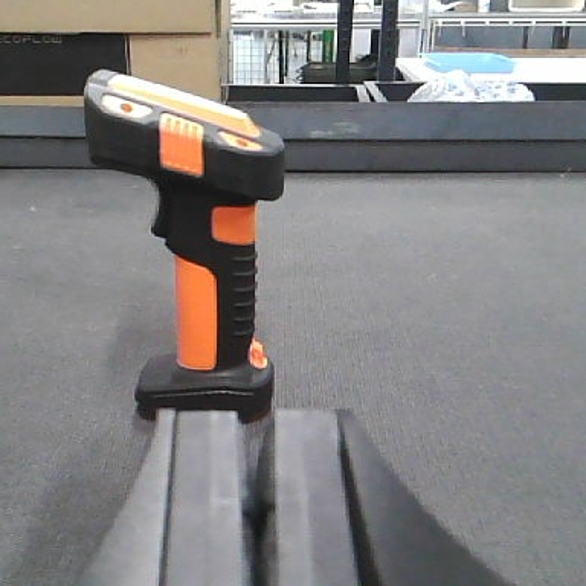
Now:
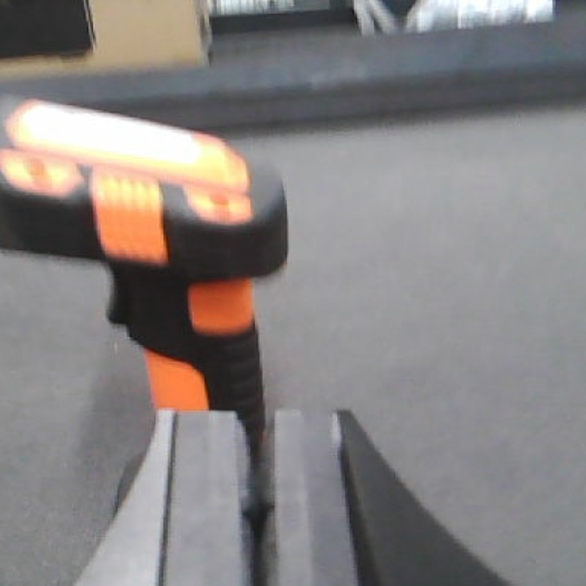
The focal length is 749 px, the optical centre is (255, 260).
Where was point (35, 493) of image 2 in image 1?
[73, 384]
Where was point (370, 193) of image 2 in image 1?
[353, 220]
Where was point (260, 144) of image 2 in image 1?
hidden
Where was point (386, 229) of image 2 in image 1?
[364, 245]
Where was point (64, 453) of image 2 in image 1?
[95, 363]
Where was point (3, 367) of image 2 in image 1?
[45, 309]
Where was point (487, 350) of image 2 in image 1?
[433, 324]
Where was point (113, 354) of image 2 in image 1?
[133, 308]
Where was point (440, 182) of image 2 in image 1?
[413, 217]
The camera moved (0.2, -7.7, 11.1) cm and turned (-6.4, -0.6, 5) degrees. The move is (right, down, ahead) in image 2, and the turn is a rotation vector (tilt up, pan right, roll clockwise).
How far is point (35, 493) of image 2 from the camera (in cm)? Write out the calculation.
In image 1: (73, 384)
Lens distortion: small
Corrected for the turn = (73, 384) rotated by (6.4, 0.6, -5) degrees = (91, 314)
Shift in y = 314 - 493 = -179 px
Pixels from centre = 314 - 260 = 54 px
Depth = (focal length * move down - pixels from centre * move ahead) / shift = (749 * (-7.7) - 54 * 11.1) / (-179) = (-5767.3 - 599.4) / (-179) = -6366.7 / (-179) = 35.6 cm
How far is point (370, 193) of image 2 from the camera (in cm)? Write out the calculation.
In image 1: (353, 220)
Lens distortion: small
Corrected for the turn = (353, 220) rotated by (6.4, 0.6, -5) degrees = (355, 126)
Shift in y = 126 - 193 = -67 px
Pixels from centre = 126 - 260 = -134 px
Depth = (focal length * move down - pixels from centre * move ahead) / shift = (749 * (-7.7) - (-134) * 11.1) / (-67) = (-5767.3 - (-1487.4)) / (-67) = -4279.9 / (-67) = 63.9 cm
